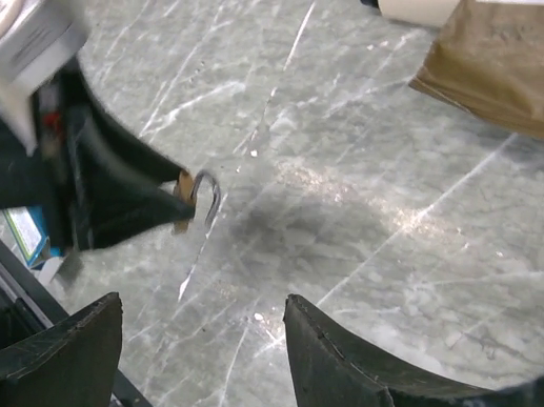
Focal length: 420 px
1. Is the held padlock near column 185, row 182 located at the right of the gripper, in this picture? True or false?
false
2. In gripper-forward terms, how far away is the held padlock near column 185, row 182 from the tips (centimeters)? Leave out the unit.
16.0
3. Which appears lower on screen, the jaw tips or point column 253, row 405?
point column 253, row 405
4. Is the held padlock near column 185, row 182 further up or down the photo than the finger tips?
up
